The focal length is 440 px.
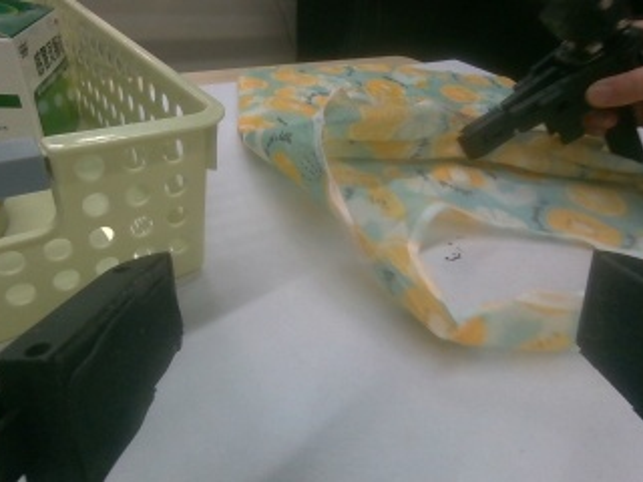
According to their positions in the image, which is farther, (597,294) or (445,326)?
(445,326)

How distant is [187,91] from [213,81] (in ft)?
1.12

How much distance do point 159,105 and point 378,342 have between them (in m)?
0.15

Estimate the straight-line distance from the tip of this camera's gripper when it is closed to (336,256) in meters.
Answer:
0.13

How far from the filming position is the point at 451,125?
0.34m

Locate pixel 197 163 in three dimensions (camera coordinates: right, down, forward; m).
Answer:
(-0.050, -0.031, 0.179)

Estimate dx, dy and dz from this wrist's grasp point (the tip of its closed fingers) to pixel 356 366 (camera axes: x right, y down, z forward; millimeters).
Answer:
(2, 46, 72)

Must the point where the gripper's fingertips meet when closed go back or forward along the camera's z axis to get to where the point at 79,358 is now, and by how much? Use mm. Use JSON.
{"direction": "back", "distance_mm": 53}

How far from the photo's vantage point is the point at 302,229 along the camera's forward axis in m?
0.26

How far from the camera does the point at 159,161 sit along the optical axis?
0.544ft

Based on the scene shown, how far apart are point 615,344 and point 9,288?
184 mm

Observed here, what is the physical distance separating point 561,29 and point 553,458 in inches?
11.29

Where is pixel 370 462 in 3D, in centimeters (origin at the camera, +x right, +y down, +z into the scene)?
(1.7, 7.8, 15.2)

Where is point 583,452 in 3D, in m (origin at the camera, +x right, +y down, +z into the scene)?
(0.101, 0.082, 0.163)

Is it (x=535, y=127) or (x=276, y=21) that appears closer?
(x=535, y=127)

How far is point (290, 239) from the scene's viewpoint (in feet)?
0.82

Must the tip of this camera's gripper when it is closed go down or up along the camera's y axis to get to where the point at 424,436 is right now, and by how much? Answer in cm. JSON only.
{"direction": "down", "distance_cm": 6.6}

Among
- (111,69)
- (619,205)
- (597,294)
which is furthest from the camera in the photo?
(619,205)

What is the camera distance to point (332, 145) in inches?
12.53

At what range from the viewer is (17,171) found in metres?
0.13

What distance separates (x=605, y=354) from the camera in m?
0.08

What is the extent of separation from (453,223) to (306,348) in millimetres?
142

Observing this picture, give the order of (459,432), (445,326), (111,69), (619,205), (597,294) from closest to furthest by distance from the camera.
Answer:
(597,294) < (459,432) < (445,326) < (111,69) < (619,205)

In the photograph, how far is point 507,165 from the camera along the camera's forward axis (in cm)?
36.1

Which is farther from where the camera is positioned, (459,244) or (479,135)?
(479,135)

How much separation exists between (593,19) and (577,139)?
9.4 cm

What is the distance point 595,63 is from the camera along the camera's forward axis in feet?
0.97
